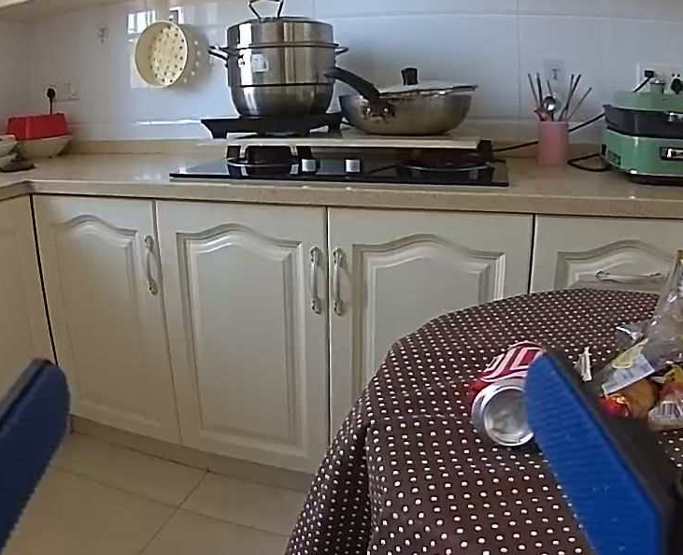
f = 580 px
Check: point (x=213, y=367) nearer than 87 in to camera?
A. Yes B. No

A.

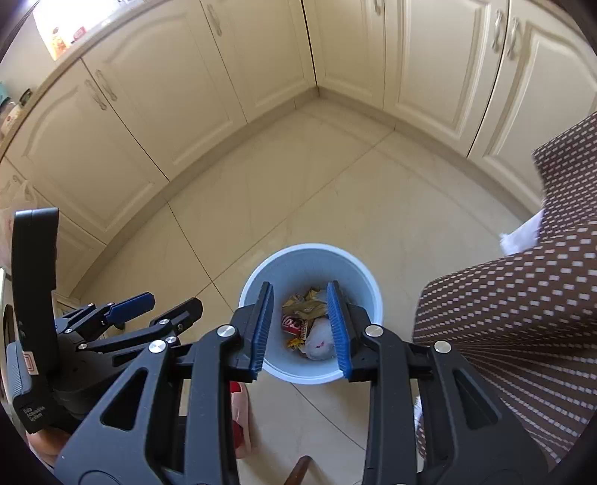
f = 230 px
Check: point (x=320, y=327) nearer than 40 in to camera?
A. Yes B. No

A.

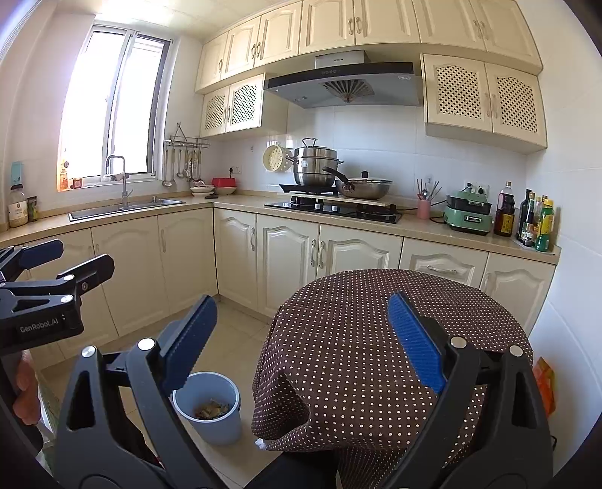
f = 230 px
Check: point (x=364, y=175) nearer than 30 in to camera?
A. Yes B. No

B.

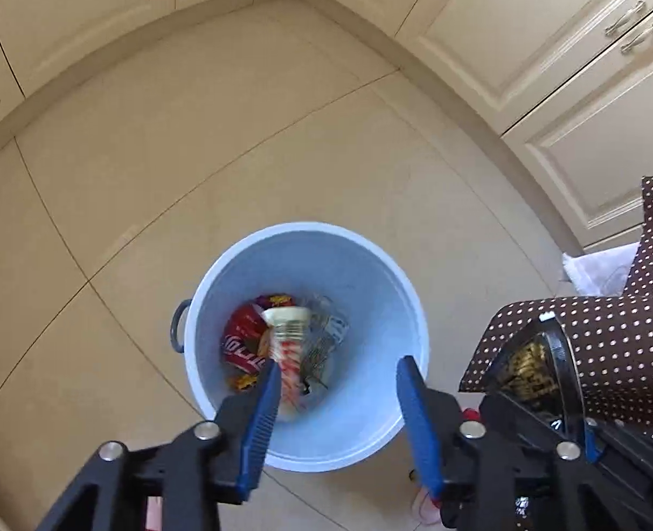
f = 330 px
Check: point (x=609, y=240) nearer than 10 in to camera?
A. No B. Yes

A.

